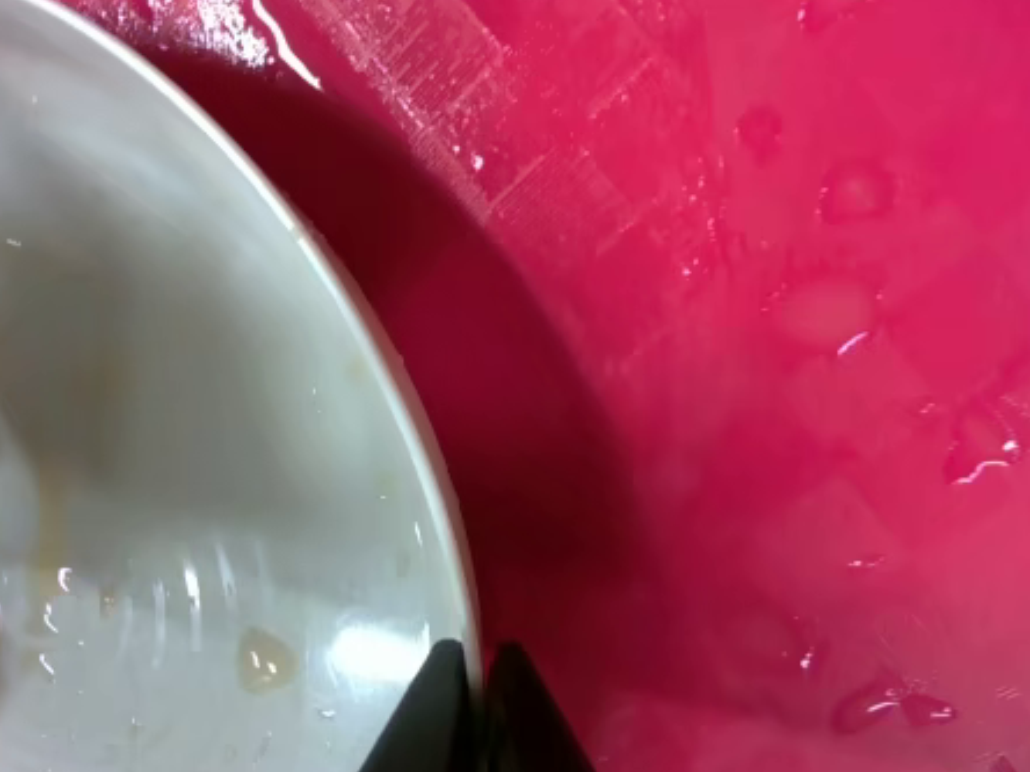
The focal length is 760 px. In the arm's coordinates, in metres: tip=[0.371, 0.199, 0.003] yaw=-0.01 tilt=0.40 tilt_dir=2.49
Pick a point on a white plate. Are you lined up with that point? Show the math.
White plate: at (202, 504)
Spot straight below the gripper: (501, 634)
Gap right in the picture ≈ -0.045 m
Gap up in the picture ≈ 0.015 m
Picture right, in the arm's axes = (cos(yaw), sin(yaw)) = (cos(-0.01), sin(-0.01)) = (1.000, -0.010)
Picture up, in the arm's axes = (-sin(yaw), cos(yaw)) = (0.010, 1.000)
Move = gap right × picture right + gap up × picture up = -0.045 × (1.000, -0.010) + 0.015 × (0.010, 1.000) = (-0.045, 0.015) m
Target = tip + move = (0.371, 0.199) + (-0.045, 0.015) = (0.326, 0.214) m
Length of the move = √((-0.045)² + 0.015²) = 0.047 m
Lined up (within 0.02 m)? 0.047 ≥ 0.02, so no
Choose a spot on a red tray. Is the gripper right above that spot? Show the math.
Red tray: at (775, 235)
Spot straight below the gripper: (501, 634)
Gap right in the picture ≈ 0.031 m
Gap up in the picture ≈ 0.054 m
Picture right, in the arm's axes = (cos(yaw), sin(yaw)) = (cos(-0.01), sin(-0.01)) = (1.000, -0.010)
Picture up, in the arm's axes = (-sin(yaw), cos(yaw)) = (0.010, 1.000)
Move = gap right × picture right + gap up × picture up = 0.031 × (1.000, -0.010) + 0.054 × (0.010, 1.000) = (0.032, 0.054) m
Target = tip + move = (0.371, 0.199) + (0.032, 0.054) = (0.403, 0.253) m
Length of the move = √(0.032² + 0.054²) = 0.063 m
Lined up (within 0.02 m)? 0.063 ≥ 0.02, so no
